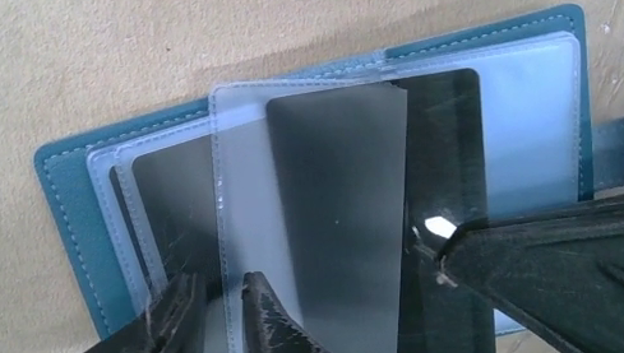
Query: Tell me the distance between the camera and the point at (70, 245).
(a) 140 mm (b) 83 mm
Result: a
Query: Need depth of the point at (232, 301) from the camera.
(a) 157 mm (b) 311 mm
Result: a
Query: Is the point at (167, 15) more than 60 mm from where the picture was taken?
(a) No (b) Yes
Result: b
Query: distance from camera to the point at (363, 92)?
(a) 150 mm (b) 328 mm
Result: a
Query: What's the camera's distance to the point at (476, 26)?
(a) 345 mm (b) 665 mm (c) 93 mm (d) 179 mm
Result: d
Query: So how far away from us is the point at (528, 175) in this picture?
(a) 169 mm (b) 254 mm
Result: a
Query: Find the distance between the point at (141, 307) and the camera.
(a) 96 mm (b) 150 mm
Result: b
Query: how far is it the point at (476, 26) to the point at (141, 307)
(a) 80 mm (b) 48 mm (c) 29 mm (d) 133 mm
Result: d
